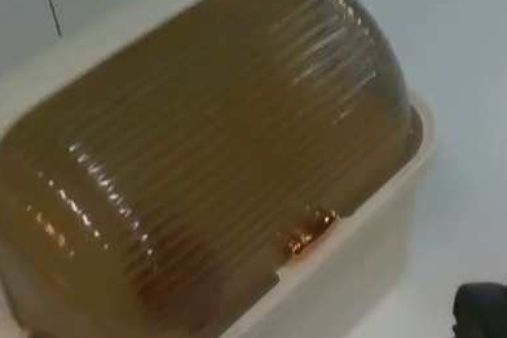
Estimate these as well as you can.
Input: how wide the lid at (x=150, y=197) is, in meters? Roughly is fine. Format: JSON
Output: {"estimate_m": 0.17}
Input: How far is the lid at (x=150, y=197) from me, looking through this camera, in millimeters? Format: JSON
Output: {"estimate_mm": 444}
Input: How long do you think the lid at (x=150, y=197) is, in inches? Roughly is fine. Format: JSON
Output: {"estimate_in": 12}
